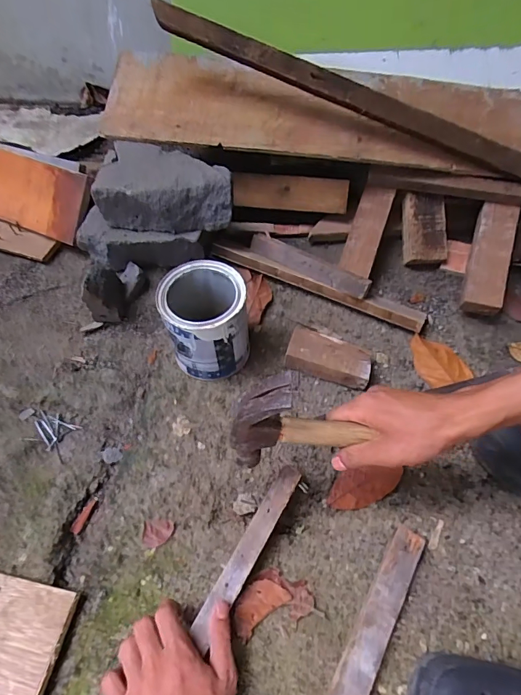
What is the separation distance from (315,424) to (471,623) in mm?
283

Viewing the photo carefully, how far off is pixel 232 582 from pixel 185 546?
0.08m

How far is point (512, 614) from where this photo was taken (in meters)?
0.45

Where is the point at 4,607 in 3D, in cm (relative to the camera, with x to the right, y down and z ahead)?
(-26.4, 26.7, 43.1)

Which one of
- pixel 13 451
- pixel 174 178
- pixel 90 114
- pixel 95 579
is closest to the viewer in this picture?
pixel 95 579

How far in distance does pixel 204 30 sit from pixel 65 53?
0.48m

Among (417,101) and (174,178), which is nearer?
(174,178)

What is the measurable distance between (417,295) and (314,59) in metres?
0.41

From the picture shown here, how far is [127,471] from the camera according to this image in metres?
0.53

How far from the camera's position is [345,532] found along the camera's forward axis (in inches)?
19.37

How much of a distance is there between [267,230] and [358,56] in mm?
302

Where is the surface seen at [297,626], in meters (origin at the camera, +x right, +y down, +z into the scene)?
(0.038, 0.292, 0.439)

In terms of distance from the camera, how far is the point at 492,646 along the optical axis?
17.11 inches

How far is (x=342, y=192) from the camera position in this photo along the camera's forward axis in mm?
693

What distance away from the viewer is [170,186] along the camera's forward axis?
23.50 inches

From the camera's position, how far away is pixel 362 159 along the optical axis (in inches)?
24.94

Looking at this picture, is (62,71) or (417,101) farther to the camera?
(62,71)

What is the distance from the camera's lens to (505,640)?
0.44 metres

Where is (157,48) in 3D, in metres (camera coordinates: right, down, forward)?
(-0.197, -0.571, 0.801)

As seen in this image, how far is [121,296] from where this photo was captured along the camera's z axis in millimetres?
630

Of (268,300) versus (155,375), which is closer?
(155,375)

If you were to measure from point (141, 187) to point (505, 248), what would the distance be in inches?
21.50

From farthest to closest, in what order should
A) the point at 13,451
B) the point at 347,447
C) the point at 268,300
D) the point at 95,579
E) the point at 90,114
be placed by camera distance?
the point at 90,114
the point at 268,300
the point at 13,451
the point at 95,579
the point at 347,447
